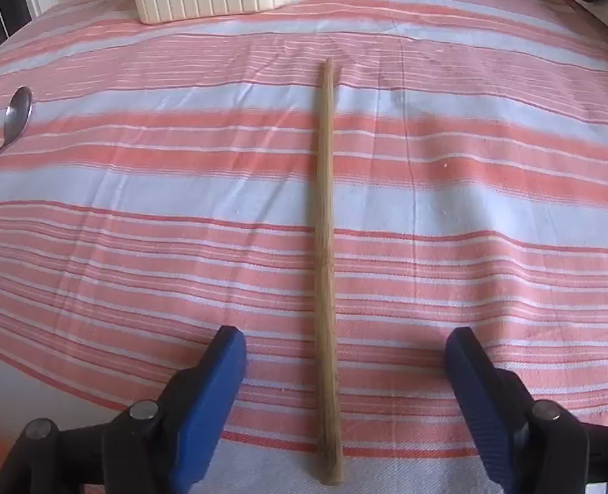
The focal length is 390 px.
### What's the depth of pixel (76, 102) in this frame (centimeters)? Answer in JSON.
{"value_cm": 24.0}

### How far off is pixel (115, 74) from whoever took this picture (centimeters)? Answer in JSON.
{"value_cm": 25.7}

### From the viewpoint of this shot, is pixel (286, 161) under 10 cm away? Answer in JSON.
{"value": false}

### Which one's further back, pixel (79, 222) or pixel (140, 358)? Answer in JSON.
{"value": "pixel (79, 222)"}

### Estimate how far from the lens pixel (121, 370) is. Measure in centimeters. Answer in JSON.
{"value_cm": 12.0}

